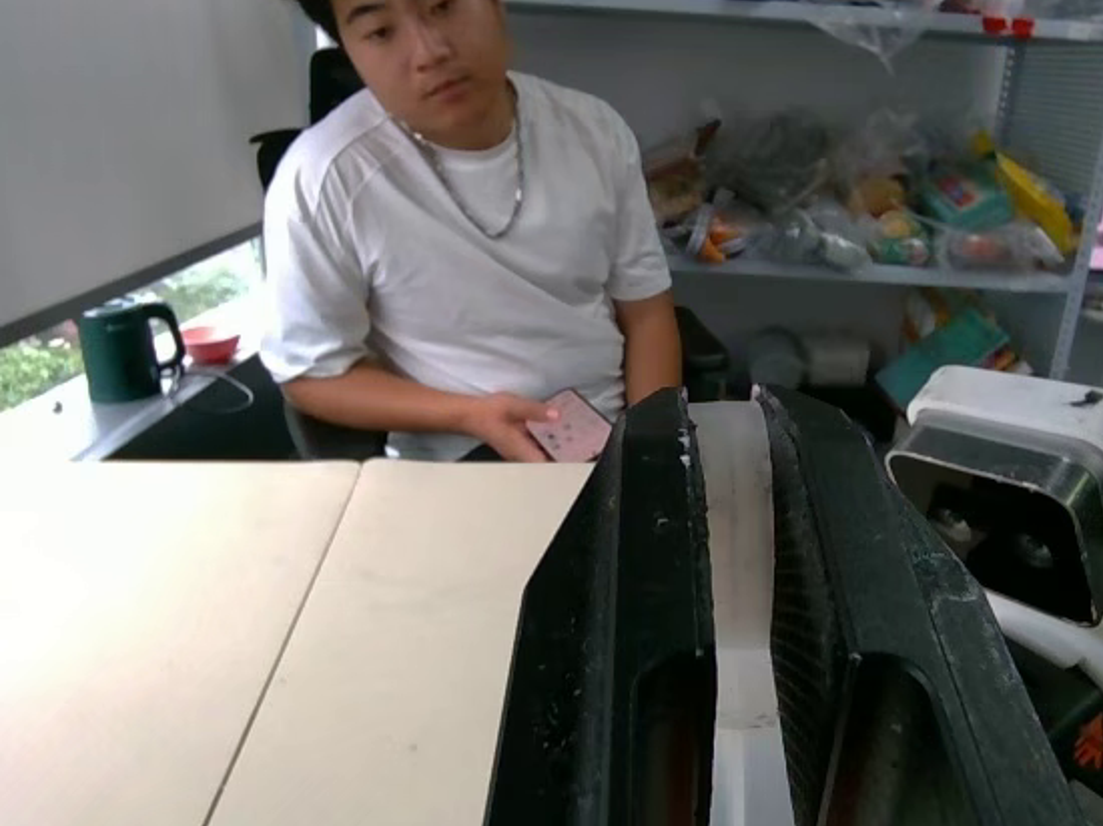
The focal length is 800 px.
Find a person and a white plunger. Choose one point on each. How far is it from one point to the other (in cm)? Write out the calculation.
Person: pixel (472, 253), depth ≈ 88.6 cm
White plunger: pixel (732, 532), depth ≈ 8.6 cm
Difference across the image ≈ 23.5 cm
Depth difference = 88.6 - 8.6 = 80.0 cm
Straight-line distance = sqrt(difference across the image^2 + depth difference^2) = sqrt(23.5^2 + 80.0^2) = 83.4 cm
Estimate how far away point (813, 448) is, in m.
0.08
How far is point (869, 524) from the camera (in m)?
0.07
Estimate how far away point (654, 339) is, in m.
1.07
